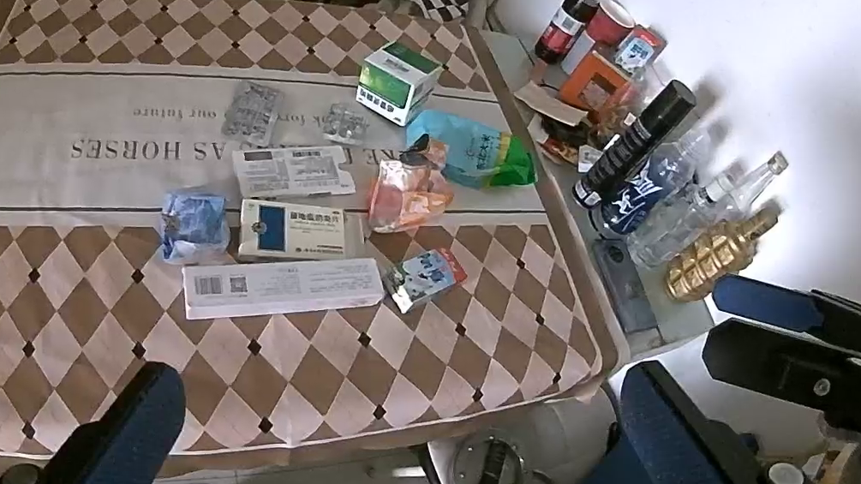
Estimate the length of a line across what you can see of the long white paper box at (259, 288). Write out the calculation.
Actual size ≈ 17.6 cm
Edges: (182, 293), (382, 282)
Size in pixels = sqrt((382 - 182)^2 + (293 - 282)^2) = 200 px
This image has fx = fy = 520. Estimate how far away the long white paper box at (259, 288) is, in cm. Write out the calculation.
Depth = focal length * actual size / size in pixels = 520 * 17.6 / 200 = 45.8 cm
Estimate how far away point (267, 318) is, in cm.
42.0
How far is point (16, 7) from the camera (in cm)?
47.3
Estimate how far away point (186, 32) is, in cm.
54.3
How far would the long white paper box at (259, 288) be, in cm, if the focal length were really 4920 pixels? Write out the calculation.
Depth = focal length * actual size / size in pixels = 4920 * 17.6 / 200 = 433.0 cm
